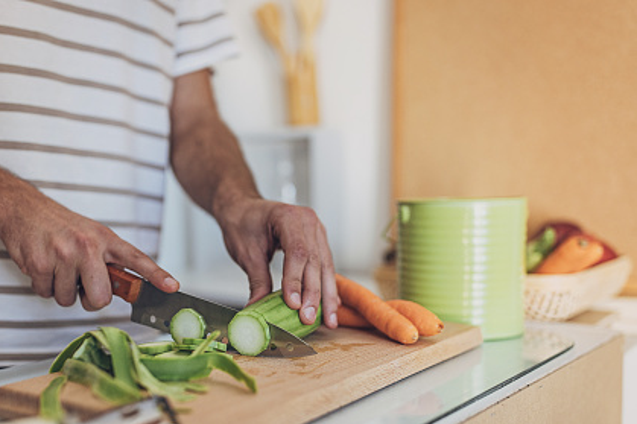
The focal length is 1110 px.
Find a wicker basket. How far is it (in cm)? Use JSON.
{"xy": [551, 289], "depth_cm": 134.7}
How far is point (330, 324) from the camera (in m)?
1.13
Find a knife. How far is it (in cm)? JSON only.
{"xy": [210, 312], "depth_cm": 107.9}
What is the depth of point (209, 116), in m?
1.53
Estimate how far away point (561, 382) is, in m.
1.05
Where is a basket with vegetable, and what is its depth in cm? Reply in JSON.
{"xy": [554, 271], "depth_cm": 139.2}
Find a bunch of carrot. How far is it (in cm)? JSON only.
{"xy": [383, 313], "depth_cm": 109.3}
